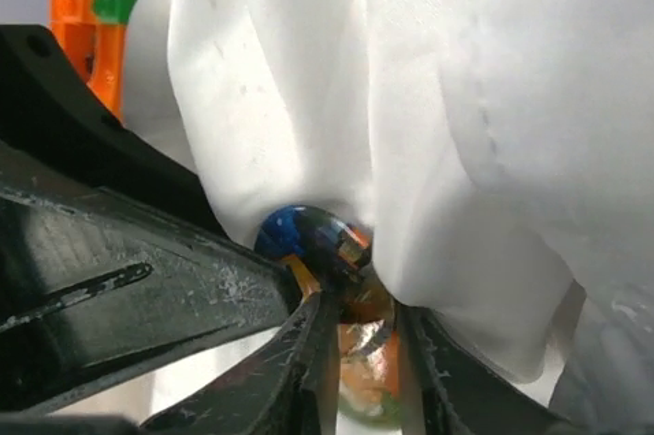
> Is the separation between the orange brooch located at 368,360 and the tool tip below 0.03 meters?
Yep
